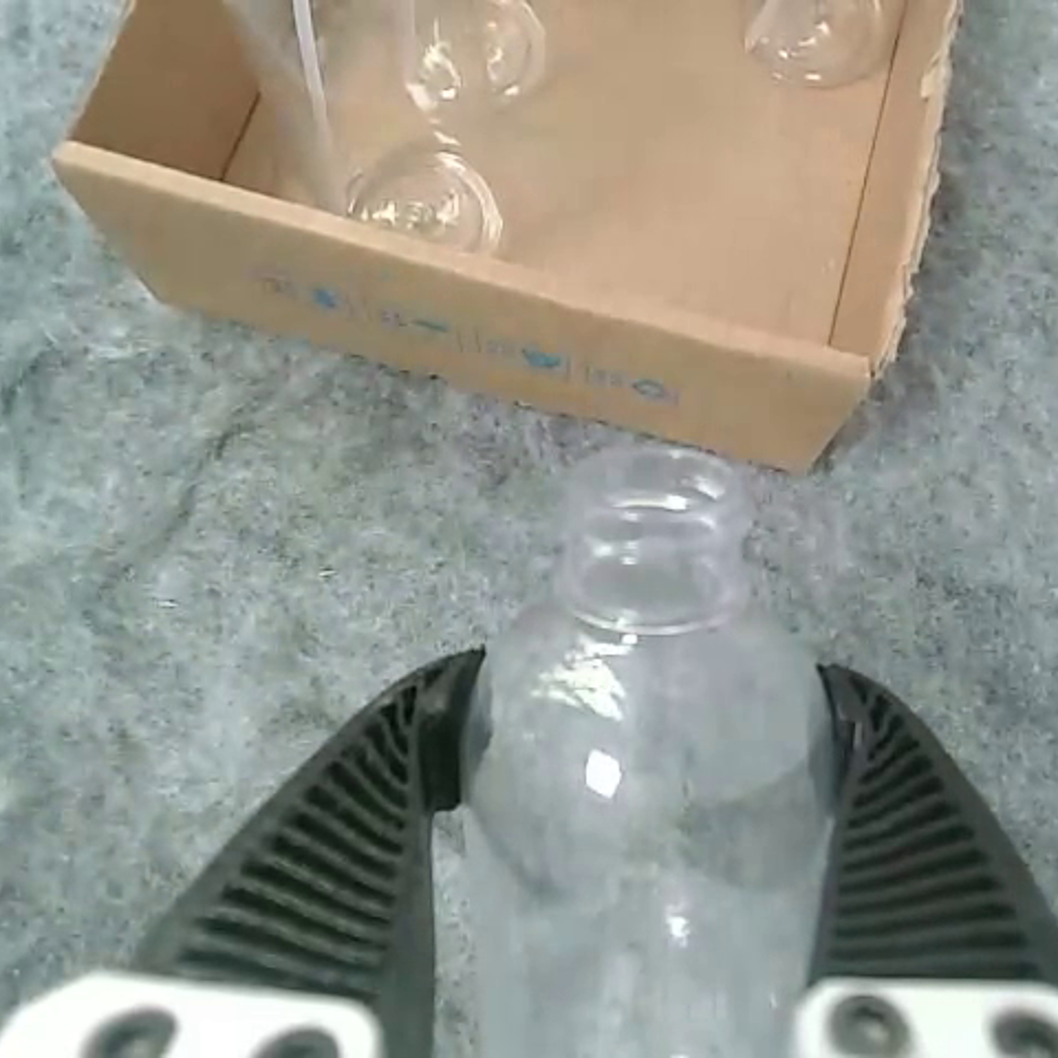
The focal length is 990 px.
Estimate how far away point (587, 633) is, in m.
0.126
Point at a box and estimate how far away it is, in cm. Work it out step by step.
Pixel: (477, 364)
Endpoints: (104, 235), (924, 235)
Size in pixels = 924 - 104 = 820 px
Actual size ≈ 16.3 cm
Depth = focal length · actual size / size in pixels = 990 · 16.3 / 820 = 19.7 cm
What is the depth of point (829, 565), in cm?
21.6
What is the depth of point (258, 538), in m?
0.214
